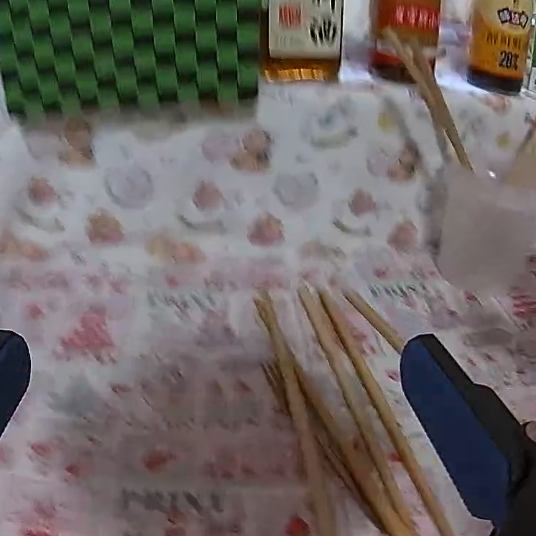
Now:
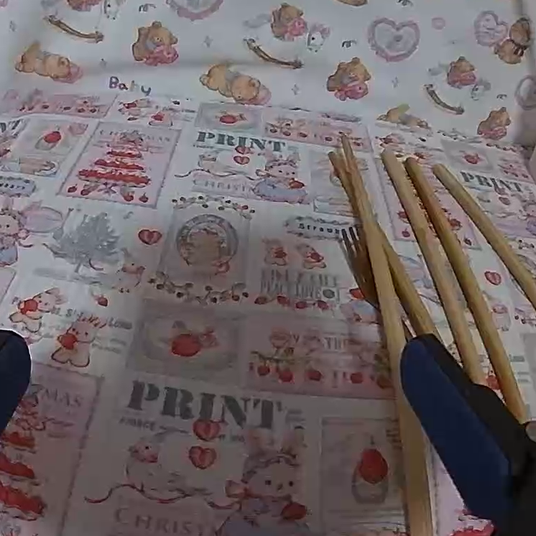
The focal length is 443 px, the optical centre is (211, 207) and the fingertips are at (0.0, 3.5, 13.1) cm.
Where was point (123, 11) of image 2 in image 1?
[75, 203]
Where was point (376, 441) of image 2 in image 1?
[298, 511]
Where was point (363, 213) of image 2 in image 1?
[279, 346]
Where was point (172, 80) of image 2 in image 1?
[122, 253]
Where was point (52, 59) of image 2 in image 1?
[24, 245]
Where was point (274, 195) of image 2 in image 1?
[210, 342]
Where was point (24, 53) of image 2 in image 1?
[1, 241]
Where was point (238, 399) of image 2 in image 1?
[195, 494]
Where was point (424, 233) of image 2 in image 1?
[333, 350]
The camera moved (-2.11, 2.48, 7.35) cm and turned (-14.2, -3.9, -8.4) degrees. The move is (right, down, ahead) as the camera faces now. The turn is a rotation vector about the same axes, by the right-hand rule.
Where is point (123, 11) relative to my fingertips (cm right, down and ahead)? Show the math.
In image 1: (75, 203)
Lens distortion: too large to triangulate
Depth by eye ≈ 25.5 cm
Right of the camera ≈ -5.6 cm
Down from the camera ≈ -12.4 cm
From the fingertips = (right, down, depth) - fingertips = (-5.6, -12.4, 25.5) - (0.0, 3.5, 13.1) = (-5.6, -15.9, 12.4) cm
Is that point where the fingertips would close? no
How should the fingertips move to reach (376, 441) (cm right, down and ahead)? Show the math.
In image 1: (298, 511)
Lens distortion: too large to triangulate
Depth by eye ≈ 13.2 cm
Right of the camera ≈ 5.8 cm
Down from the camera ≈ 8.2 cm
From the fingertips = (right, down, depth) - fingertips = (5.8, 8.2, 13.2) - (0.0, 3.5, 13.1) = (5.8, 4.7, 0.1) cm
Is that point where the fingertips would close? no
